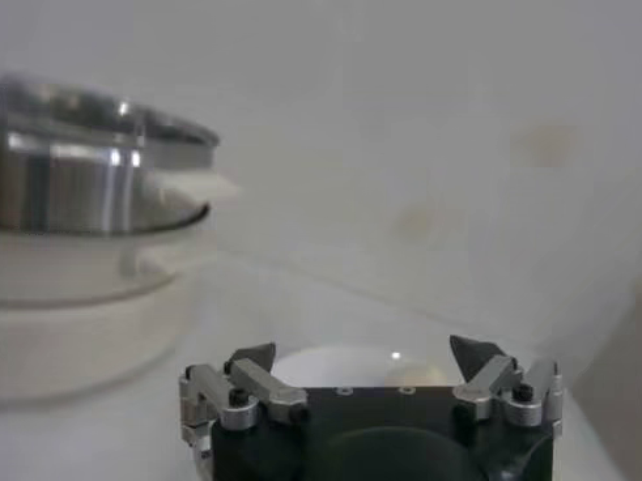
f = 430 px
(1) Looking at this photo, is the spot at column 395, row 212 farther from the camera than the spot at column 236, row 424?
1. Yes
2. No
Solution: 1. Yes
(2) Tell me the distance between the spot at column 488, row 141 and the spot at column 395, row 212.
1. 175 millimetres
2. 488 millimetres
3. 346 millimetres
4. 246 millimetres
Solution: 1. 175 millimetres
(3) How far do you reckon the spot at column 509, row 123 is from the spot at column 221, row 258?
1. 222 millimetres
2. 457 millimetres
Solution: 2. 457 millimetres
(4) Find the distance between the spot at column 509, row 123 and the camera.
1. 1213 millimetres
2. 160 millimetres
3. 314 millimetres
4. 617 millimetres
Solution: 4. 617 millimetres
